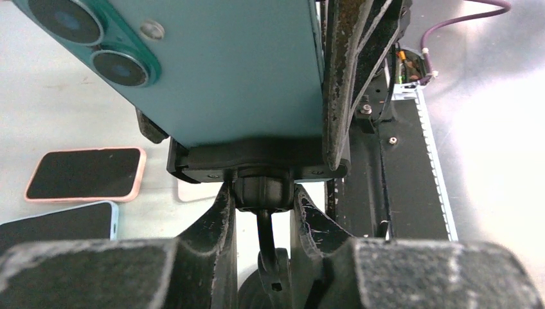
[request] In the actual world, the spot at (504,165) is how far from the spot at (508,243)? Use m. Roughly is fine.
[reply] 0.10
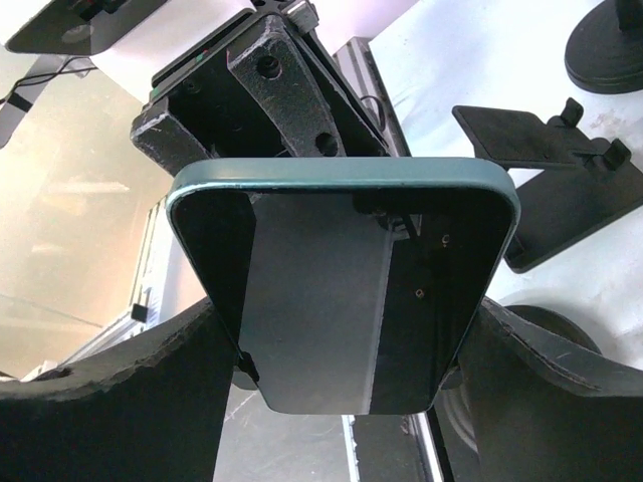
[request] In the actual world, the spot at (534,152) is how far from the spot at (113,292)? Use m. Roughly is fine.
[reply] 1.61
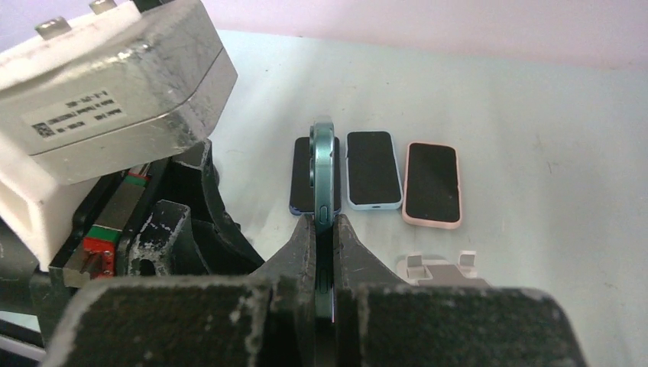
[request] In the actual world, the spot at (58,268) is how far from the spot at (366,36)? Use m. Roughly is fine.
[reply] 0.76
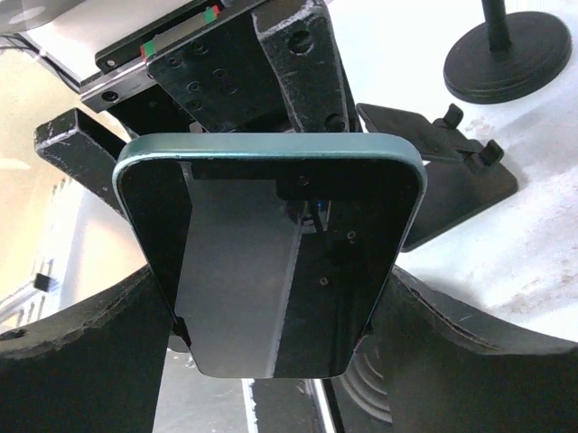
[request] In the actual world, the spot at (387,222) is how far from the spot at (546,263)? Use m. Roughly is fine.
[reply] 0.26
